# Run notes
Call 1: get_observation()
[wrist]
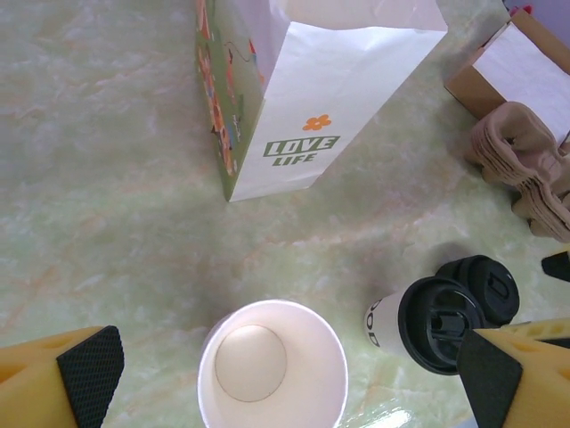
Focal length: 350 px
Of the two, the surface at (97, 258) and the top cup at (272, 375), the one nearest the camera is the top cup at (272, 375).
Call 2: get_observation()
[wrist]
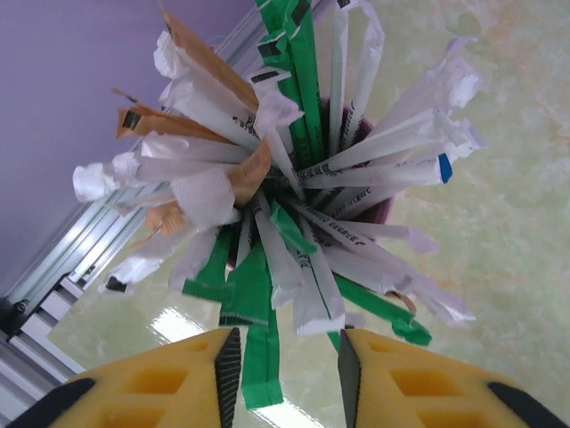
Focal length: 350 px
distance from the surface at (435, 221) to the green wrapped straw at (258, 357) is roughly 0.273 m
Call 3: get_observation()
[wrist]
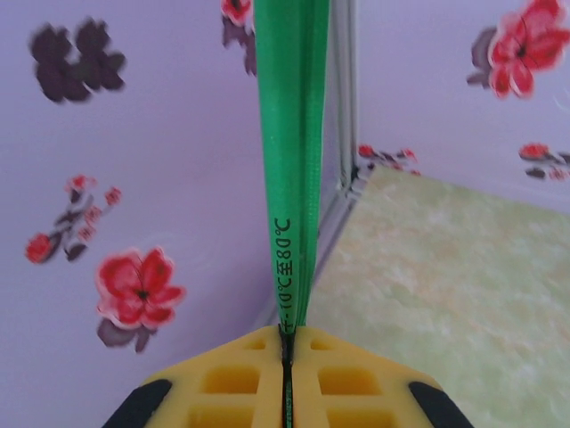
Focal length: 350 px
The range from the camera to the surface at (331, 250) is 0.550 m.
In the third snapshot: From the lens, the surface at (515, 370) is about 0.415 m away.
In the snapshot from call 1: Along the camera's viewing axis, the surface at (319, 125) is 0.305 m out.
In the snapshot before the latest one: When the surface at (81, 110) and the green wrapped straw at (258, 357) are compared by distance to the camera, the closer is the green wrapped straw at (258, 357).
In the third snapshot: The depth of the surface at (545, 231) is 0.501 m.
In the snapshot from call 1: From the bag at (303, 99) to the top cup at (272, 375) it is 0.225 m.
